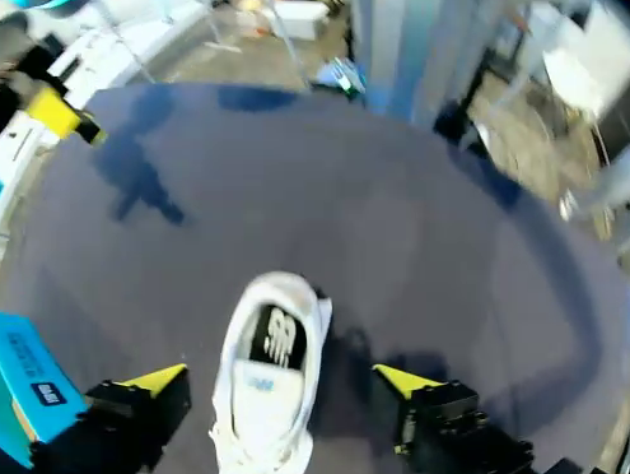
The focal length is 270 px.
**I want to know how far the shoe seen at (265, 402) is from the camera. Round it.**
Around 20cm

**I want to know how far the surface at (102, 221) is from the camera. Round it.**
Around 37cm

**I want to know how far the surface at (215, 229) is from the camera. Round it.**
Around 35cm

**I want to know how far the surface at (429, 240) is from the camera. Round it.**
Around 33cm

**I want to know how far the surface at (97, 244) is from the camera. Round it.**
Around 36cm

